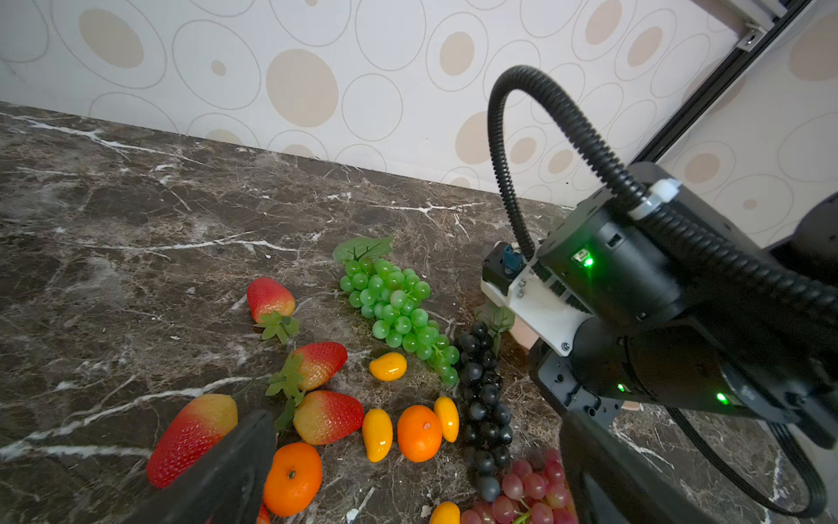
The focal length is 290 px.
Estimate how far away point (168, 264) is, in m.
0.31
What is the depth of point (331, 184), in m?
0.49
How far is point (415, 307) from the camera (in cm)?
33.5
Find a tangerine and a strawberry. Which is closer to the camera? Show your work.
Tangerine: pixel (420, 426), depth ~ 26.6 cm
Strawberry: pixel (205, 421), depth ~ 21.7 cm
Depths: 21.7 < 26.6
Closer to the camera: strawberry
